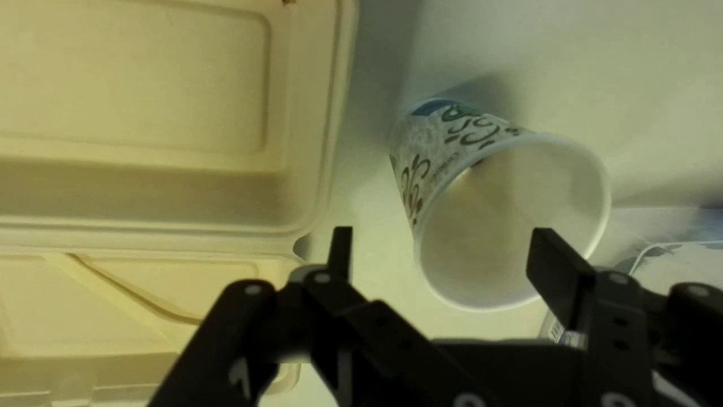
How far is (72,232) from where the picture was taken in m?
0.218

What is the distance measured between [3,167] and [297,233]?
0.542 ft

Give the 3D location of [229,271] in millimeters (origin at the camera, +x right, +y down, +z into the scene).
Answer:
(-94, 46, 290)

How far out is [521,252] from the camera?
0.712 ft

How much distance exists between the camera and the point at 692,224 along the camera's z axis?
0.343 meters

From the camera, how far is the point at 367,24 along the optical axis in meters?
0.230

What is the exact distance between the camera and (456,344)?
96mm

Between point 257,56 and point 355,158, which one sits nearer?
point 257,56

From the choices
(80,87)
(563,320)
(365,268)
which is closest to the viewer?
(563,320)

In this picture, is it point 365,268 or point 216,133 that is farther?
point 365,268

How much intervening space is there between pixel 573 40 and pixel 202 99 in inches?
8.84

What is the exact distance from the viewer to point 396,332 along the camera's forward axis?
89 millimetres

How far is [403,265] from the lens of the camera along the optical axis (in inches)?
12.58

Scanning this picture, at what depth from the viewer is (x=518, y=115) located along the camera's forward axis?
10.78 inches

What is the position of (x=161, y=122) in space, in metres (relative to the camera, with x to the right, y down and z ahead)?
(-0.115, -0.047, 0.236)

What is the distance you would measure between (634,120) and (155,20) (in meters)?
0.309

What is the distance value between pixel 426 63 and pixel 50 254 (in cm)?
25.9

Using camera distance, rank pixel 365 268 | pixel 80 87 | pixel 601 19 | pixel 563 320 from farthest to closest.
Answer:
pixel 365 268 → pixel 601 19 → pixel 80 87 → pixel 563 320

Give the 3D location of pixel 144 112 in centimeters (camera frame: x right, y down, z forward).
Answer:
(-12.3, -5.1, 23.2)

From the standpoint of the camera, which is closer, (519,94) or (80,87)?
(80,87)

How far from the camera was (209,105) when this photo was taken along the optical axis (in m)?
0.236

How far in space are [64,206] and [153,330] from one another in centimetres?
12.3

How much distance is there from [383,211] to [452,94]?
9.0cm
